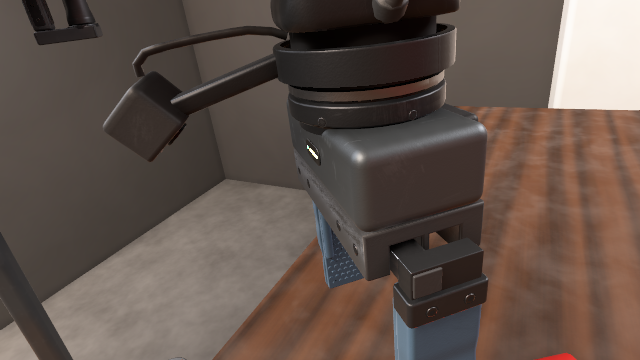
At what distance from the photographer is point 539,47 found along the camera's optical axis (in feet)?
4.80

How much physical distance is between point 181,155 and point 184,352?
123.1cm

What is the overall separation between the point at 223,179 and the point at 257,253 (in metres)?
0.94

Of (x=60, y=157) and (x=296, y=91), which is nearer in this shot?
(x=296, y=91)

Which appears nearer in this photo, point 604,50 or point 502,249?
point 502,249

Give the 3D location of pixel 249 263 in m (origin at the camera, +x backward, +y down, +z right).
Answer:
(-1.744, 0.380, -0.321)

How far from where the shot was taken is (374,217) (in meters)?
0.12

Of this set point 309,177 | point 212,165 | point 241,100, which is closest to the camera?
point 309,177

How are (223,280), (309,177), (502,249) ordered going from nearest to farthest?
(309,177), (502,249), (223,280)

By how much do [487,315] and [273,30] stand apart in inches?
12.96

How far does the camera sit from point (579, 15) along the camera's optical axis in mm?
1021

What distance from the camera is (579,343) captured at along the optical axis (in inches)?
12.57

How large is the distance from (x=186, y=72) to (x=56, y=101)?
744 millimetres

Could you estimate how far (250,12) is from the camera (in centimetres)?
196.8

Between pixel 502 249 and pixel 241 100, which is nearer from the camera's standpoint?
pixel 502 249

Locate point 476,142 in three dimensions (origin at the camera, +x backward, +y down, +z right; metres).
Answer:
(-0.126, -0.012, 0.052)

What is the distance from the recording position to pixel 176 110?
14.5cm

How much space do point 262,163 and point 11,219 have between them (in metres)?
1.26

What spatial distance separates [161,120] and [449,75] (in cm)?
169.4

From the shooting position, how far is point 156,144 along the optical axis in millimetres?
146

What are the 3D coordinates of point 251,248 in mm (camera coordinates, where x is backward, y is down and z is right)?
(-1848, 330, -330)

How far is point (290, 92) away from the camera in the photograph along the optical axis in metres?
0.15

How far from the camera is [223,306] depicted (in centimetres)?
151.4
